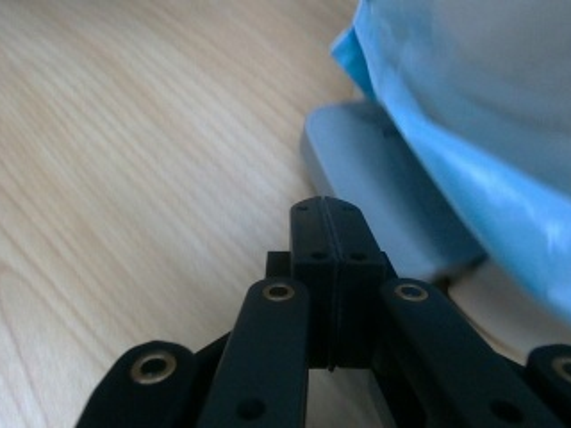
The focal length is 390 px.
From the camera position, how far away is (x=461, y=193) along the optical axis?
8.4 cm

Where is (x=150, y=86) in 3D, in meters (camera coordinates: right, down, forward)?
(-0.060, -0.057, 0.171)

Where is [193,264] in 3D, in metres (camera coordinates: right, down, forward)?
(-0.031, 0.017, 0.131)

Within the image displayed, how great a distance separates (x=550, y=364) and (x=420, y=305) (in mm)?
20

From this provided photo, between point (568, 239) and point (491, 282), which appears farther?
point (491, 282)

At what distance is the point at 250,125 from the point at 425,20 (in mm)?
89

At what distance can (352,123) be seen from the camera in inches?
5.44

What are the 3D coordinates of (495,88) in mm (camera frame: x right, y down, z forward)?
(41, -25, 76)

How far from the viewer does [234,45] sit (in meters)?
0.195

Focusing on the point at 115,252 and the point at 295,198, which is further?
the point at 295,198

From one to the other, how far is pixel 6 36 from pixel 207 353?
7.45 inches

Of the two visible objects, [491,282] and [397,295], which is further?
[491,282]

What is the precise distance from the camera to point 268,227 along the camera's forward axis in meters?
0.142

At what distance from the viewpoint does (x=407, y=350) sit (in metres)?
0.061

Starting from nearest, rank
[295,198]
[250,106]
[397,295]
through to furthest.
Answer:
[397,295], [295,198], [250,106]

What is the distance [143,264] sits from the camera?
0.128m

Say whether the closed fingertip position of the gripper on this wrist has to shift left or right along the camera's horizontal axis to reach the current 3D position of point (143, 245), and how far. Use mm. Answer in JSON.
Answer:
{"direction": "left", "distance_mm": 56}

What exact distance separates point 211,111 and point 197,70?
0.089 ft

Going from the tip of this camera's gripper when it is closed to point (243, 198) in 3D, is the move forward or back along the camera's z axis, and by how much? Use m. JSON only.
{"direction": "forward", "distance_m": 0.035}

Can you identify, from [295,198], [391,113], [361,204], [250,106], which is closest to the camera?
[391,113]

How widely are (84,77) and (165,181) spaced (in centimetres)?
6.7

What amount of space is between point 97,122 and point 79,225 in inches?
1.90

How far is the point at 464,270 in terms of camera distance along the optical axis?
0.118m

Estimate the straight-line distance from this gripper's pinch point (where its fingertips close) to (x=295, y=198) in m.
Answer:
0.041

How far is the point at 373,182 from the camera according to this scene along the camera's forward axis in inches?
4.89

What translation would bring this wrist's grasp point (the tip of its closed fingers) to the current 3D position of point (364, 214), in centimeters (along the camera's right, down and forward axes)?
(1.6, -0.6, 0.4)

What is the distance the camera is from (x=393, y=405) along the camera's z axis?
67 mm
